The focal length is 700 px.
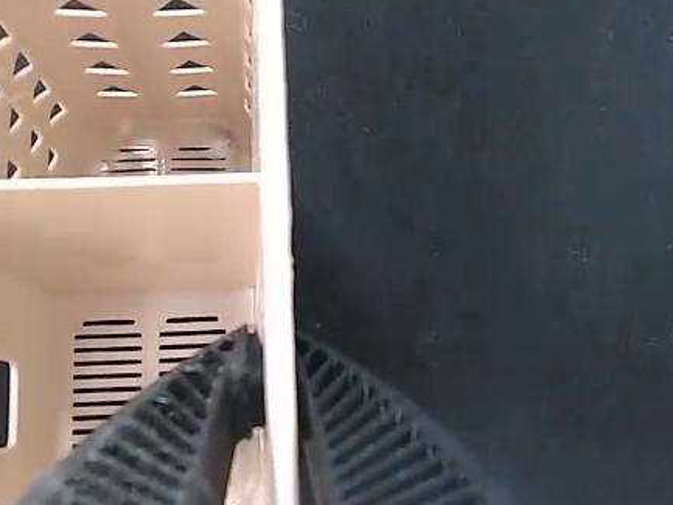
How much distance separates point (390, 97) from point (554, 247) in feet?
0.287

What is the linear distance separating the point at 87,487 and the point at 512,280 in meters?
0.211

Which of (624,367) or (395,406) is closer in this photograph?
(395,406)

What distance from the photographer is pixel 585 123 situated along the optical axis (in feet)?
0.967

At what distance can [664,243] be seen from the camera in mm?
291

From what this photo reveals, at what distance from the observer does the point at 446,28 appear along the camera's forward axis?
29.2 cm

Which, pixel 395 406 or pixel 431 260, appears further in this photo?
pixel 431 260

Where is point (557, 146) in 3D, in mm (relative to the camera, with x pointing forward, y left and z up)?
(290, -89, 43)

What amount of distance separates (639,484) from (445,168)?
139 mm

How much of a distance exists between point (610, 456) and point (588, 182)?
106 millimetres

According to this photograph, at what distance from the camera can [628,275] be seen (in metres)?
0.285

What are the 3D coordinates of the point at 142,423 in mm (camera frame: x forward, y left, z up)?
(103, 29, -25)

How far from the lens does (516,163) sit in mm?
286

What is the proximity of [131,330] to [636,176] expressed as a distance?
8.20 inches

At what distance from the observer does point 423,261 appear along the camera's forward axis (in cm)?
27.1

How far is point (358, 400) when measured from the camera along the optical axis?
0.373 ft

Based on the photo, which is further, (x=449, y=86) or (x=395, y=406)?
(x=449, y=86)

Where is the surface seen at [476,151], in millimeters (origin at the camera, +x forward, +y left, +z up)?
(283, -56, 40)

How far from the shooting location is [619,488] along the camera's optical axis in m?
0.268

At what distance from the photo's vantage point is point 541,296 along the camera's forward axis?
277 millimetres

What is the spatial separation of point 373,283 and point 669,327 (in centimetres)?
11.9
